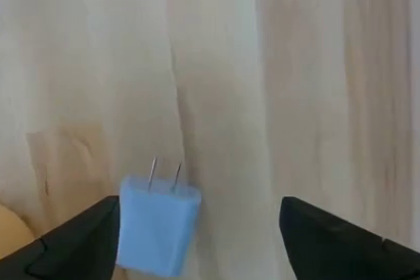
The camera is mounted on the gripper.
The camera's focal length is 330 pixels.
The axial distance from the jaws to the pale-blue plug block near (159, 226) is 5.0 cm.
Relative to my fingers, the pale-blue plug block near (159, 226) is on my left.
